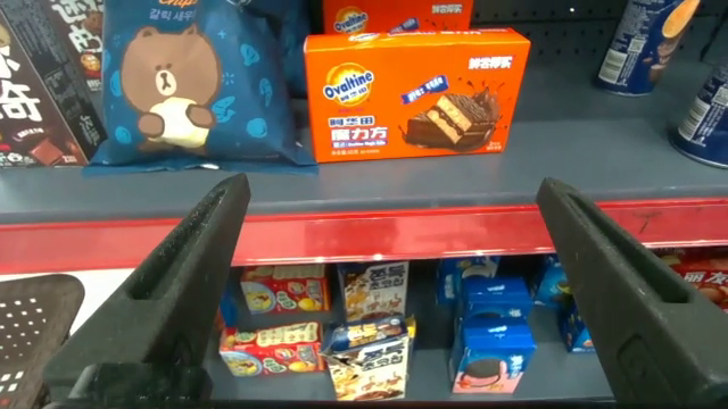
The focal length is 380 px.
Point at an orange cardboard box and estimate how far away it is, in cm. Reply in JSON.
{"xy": [413, 91], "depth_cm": 30.2}
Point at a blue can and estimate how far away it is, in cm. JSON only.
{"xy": [655, 21], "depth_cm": 38.6}
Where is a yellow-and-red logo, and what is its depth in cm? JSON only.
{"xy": [349, 78], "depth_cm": 28.8}
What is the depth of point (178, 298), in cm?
7.8
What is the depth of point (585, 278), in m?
0.10
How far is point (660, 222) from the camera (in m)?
0.31
